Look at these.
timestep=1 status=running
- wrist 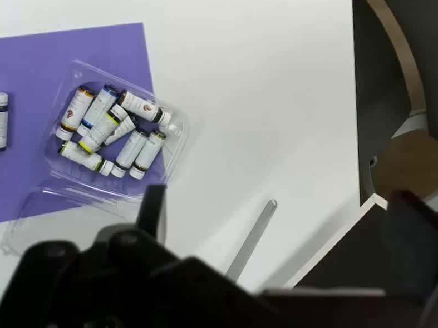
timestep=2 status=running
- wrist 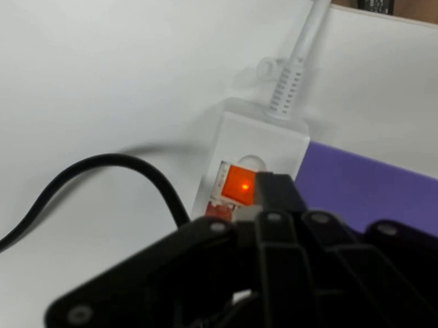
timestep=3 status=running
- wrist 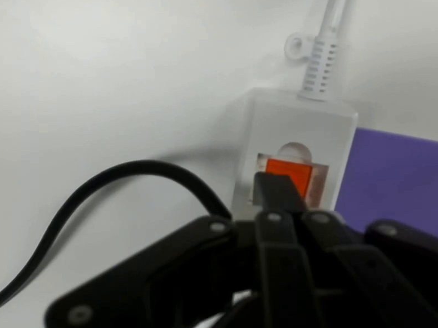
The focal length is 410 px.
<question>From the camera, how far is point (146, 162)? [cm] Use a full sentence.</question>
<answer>The distance from the camera to point (146, 162) comes out to 22.9 cm.</answer>
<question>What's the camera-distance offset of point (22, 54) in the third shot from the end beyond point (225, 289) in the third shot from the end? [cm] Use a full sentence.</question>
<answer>The offset in depth of point (22, 54) in the third shot from the end relative to point (225, 289) in the third shot from the end is 43.9 cm.</answer>
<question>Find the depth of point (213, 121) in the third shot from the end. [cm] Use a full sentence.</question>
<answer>Looking through the camera, point (213, 121) in the third shot from the end is about 64.5 cm away.</answer>
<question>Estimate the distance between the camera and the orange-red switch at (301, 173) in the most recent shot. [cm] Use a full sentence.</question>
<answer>The image puts the orange-red switch at (301, 173) in the most recent shot at a depth of 19.4 cm.</answer>
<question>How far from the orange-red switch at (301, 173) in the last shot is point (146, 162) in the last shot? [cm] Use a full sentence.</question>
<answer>Measured in 3D, the distance from point (146, 162) in the last shot to the orange-red switch at (301, 173) in the last shot is 8.7 cm.</answer>
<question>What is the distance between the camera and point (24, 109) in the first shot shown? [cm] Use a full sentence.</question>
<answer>Point (24, 109) in the first shot shown has a depth from the camera of 55.0 cm.</answer>
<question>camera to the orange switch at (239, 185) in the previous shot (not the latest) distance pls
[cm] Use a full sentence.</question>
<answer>From where the picture was taken, the orange switch at (239, 185) in the previous shot (not the latest) is about 22.8 cm away.</answer>
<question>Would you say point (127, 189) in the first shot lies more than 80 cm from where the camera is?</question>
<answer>No.</answer>
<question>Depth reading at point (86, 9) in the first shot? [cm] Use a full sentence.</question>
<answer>Point (86, 9) in the first shot has a depth from the camera of 53.2 cm.</answer>
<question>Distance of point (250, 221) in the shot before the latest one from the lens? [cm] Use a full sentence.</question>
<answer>The depth of point (250, 221) in the shot before the latest one is 13.4 cm.</answer>
